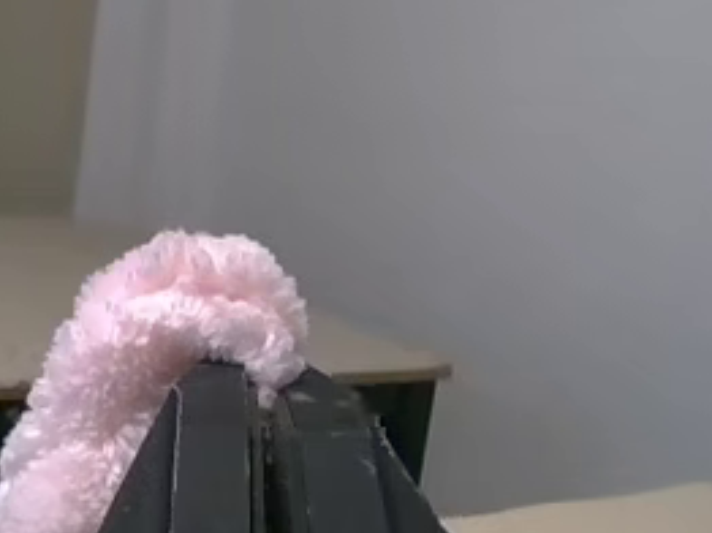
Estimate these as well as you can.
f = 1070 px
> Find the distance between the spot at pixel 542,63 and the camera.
~1741 mm
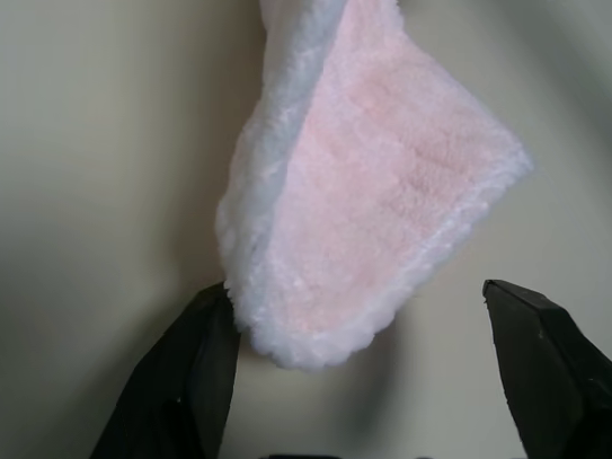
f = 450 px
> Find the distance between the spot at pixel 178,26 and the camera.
~166 mm
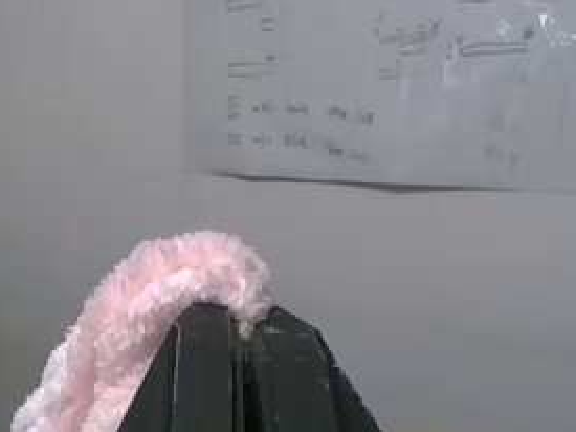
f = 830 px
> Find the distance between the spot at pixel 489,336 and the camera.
~1337 mm
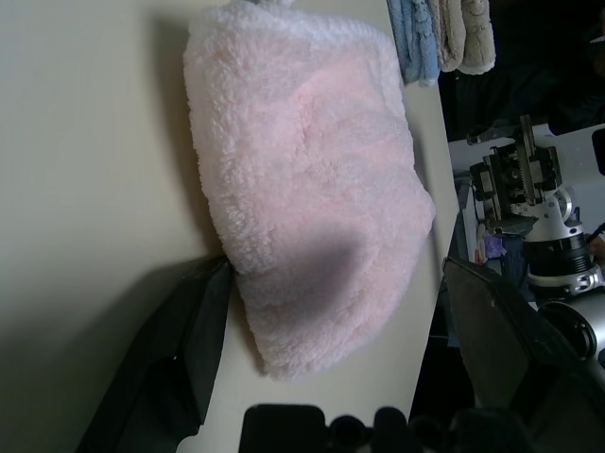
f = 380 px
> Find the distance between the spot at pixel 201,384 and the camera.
~87 mm
